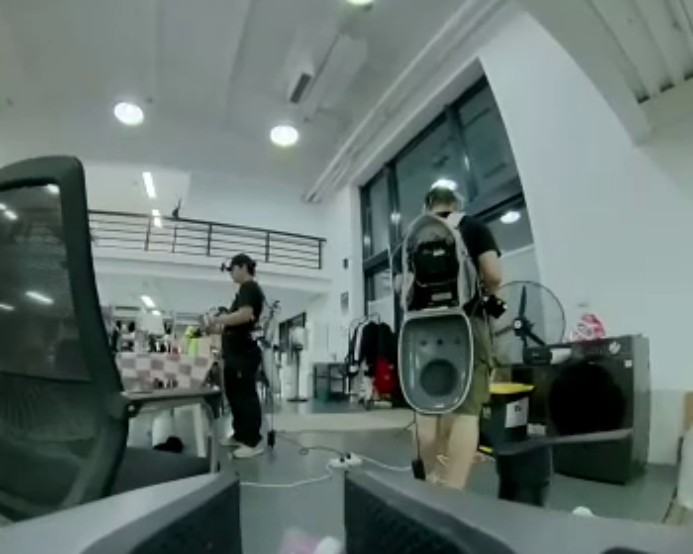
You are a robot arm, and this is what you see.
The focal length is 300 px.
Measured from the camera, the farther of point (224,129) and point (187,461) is point (224,129).
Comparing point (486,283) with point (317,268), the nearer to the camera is point (486,283).
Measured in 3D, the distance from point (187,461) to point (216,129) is 6.6 m.
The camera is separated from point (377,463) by 1.9 m.
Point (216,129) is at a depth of 5.7 m.
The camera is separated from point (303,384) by 5.7 m.
